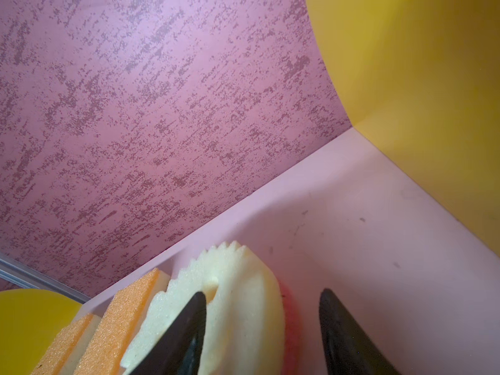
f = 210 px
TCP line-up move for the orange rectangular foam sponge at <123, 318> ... Left 0.126 meters / down 0.108 meters
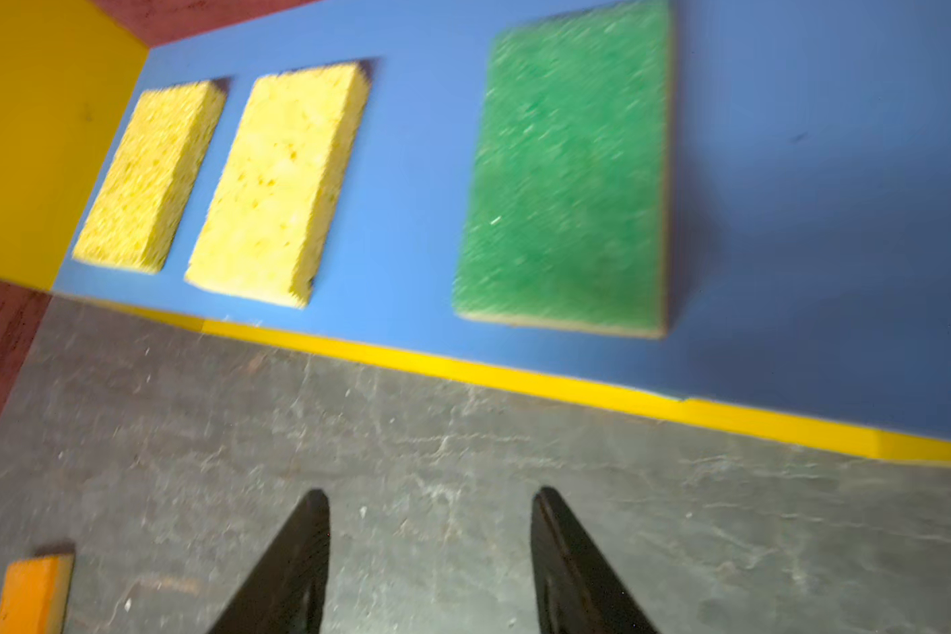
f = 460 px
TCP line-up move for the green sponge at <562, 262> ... Right 0.049 meters / up 0.018 meters
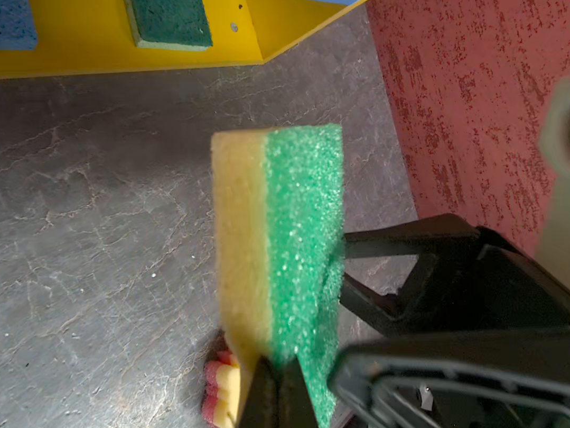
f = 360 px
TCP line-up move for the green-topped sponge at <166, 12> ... Left 0.092 meters / up 0.063 meters
